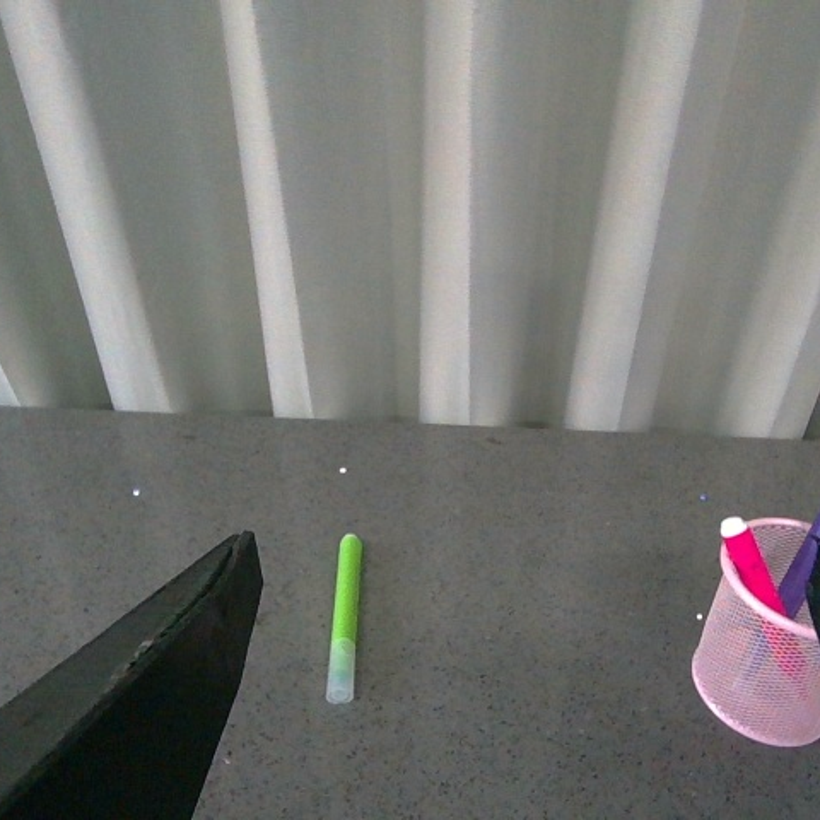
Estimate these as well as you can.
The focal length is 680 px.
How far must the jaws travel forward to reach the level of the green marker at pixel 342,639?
22.3 centimeters
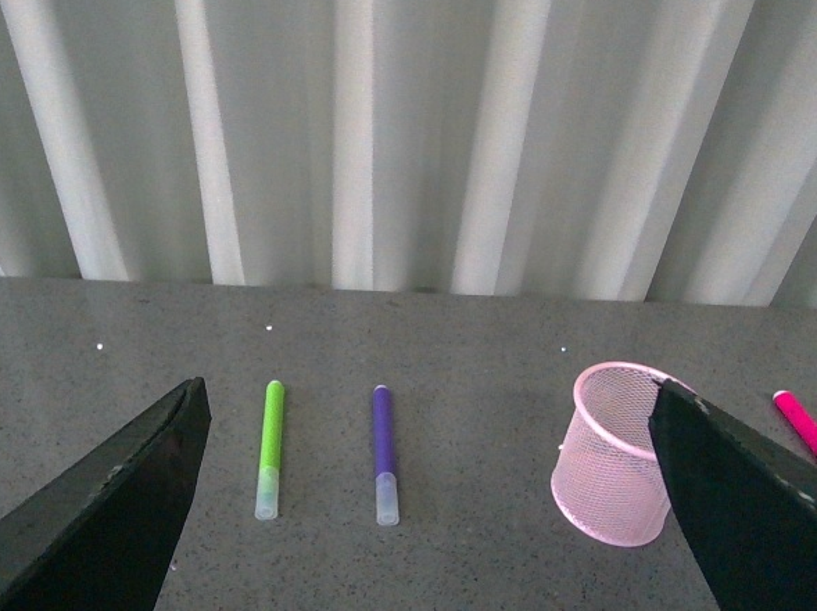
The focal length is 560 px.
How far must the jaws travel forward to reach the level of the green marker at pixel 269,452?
23.2 centimeters
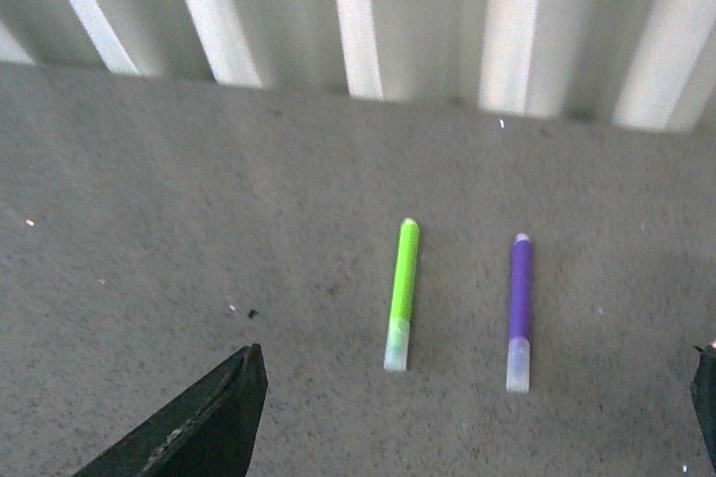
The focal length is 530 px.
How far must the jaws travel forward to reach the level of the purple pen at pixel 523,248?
30.2 centimeters
